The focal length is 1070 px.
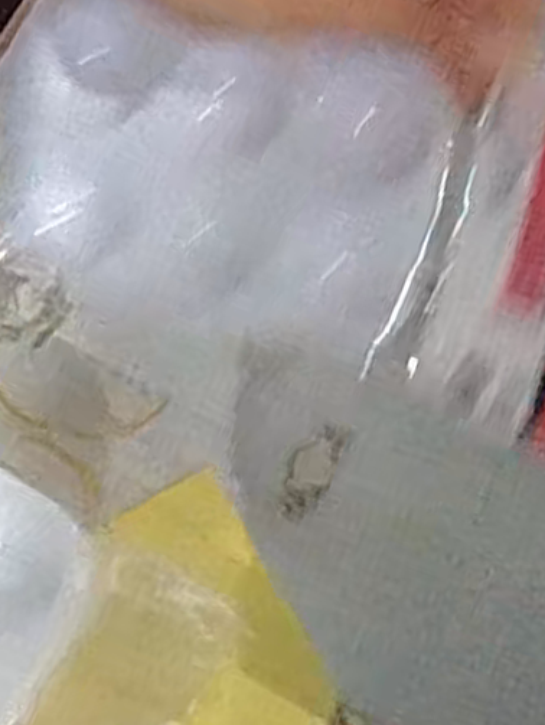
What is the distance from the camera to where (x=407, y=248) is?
30.6 centimetres

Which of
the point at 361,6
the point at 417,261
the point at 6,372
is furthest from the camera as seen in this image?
the point at 6,372

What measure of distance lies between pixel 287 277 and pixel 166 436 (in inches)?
2.45

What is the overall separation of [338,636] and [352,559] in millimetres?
23

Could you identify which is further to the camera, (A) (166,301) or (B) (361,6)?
(A) (166,301)

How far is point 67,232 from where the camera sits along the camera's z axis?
34.0 cm

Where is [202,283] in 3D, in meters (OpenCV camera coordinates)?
(-0.021, -0.024, 0.328)

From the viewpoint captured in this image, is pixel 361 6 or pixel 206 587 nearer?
pixel 361 6

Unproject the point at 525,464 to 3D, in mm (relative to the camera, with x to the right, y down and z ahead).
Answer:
(78, 32, 330)

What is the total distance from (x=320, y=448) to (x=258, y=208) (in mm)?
76

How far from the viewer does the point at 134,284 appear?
1.099 ft

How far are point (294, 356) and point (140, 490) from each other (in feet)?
0.20

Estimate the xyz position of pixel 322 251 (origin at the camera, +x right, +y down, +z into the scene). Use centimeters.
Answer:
(1.5, -3.3, 31.4)

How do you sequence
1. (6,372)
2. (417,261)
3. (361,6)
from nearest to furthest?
(361,6)
(417,261)
(6,372)

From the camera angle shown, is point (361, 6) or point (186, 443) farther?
point (186, 443)

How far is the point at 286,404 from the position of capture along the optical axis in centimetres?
33.2

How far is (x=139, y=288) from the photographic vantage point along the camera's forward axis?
335 millimetres

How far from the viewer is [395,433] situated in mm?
331

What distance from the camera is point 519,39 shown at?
0.877 feet

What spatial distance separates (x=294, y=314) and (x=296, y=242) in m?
0.02

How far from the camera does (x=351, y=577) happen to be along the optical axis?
1.072 ft

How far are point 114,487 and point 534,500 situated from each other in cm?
12.9

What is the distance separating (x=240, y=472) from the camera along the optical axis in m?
0.33
